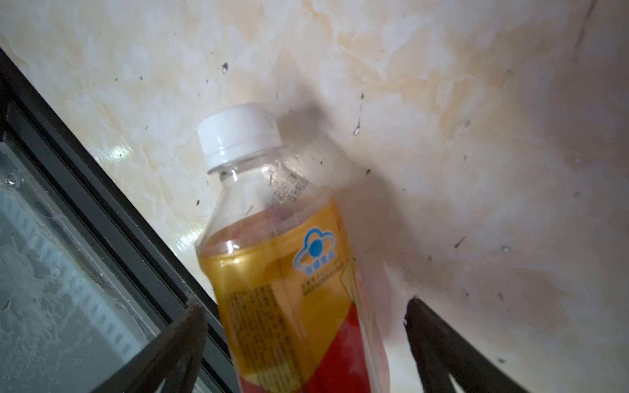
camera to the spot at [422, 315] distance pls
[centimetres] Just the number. 8.3
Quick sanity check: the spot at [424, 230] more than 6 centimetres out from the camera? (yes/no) yes
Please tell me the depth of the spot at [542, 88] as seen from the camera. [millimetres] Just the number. 80
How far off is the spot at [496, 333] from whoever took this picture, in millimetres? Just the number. 103
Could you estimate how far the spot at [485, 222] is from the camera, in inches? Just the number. 3.7
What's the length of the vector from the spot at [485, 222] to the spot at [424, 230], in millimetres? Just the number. 24
